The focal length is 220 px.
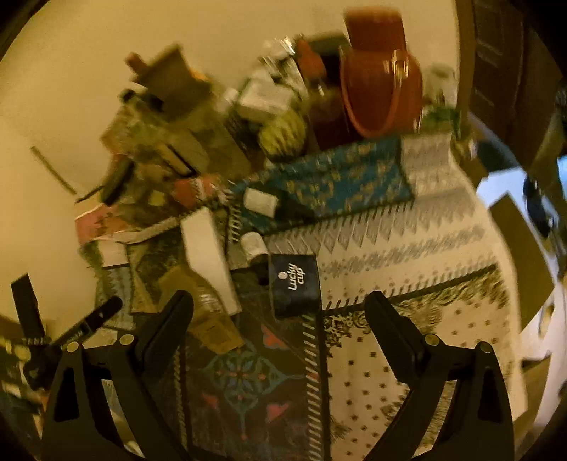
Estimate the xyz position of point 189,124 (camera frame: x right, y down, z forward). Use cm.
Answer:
(-11.9, -15.0, 25.4)

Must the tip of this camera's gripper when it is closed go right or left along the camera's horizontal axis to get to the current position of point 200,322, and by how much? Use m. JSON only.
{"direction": "left", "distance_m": 0.083}

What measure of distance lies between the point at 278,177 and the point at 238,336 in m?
0.214

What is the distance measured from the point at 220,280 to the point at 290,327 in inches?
4.05

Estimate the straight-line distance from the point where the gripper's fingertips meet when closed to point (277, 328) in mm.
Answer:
123

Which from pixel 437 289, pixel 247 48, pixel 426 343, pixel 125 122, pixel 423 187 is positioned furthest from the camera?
pixel 125 122

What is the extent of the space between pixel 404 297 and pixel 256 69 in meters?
0.521

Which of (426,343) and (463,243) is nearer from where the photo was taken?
(426,343)

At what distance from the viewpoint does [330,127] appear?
0.273m

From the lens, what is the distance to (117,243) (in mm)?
357

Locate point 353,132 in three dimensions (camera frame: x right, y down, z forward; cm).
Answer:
(10.3, -13.8, 26.0)

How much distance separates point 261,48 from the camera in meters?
0.378

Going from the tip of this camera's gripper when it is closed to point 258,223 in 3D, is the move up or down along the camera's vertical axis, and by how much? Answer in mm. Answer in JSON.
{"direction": "up", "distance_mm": 52}

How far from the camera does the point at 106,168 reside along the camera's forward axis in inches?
24.91

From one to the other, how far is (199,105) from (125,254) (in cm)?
31.6

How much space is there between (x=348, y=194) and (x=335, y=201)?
0.020 metres

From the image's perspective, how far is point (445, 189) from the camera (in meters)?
0.216

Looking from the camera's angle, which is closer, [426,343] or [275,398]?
[426,343]

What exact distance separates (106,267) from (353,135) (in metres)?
0.518

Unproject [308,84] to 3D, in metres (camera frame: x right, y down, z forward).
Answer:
(0.041, -0.197, 0.234)

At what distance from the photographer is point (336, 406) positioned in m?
0.167

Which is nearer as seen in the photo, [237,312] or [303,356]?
[303,356]

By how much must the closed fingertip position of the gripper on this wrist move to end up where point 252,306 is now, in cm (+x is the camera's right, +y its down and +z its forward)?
(-3.0, 5.1, 12.5)

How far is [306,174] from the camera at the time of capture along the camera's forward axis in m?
0.288

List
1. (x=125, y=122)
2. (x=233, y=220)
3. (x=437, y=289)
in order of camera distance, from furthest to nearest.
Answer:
(x=125, y=122), (x=233, y=220), (x=437, y=289)

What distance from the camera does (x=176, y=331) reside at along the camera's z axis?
85 mm

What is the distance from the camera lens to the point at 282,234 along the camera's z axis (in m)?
0.282
